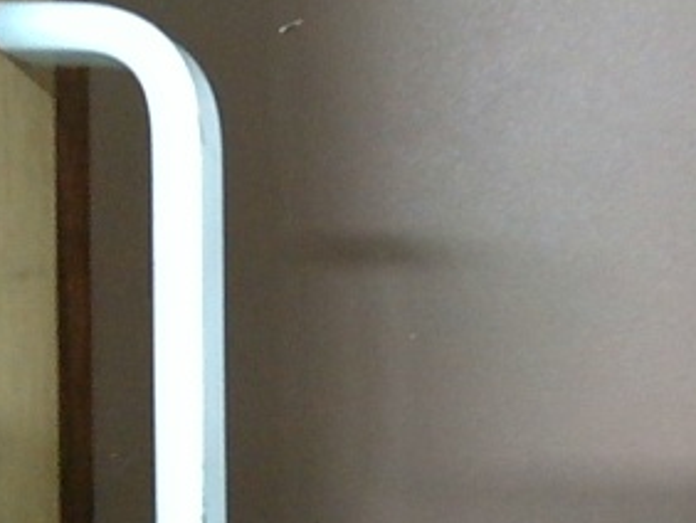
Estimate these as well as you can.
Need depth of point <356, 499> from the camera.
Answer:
285 millimeters
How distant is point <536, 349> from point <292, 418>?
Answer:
76 millimeters
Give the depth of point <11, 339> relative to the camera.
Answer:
159 millimeters
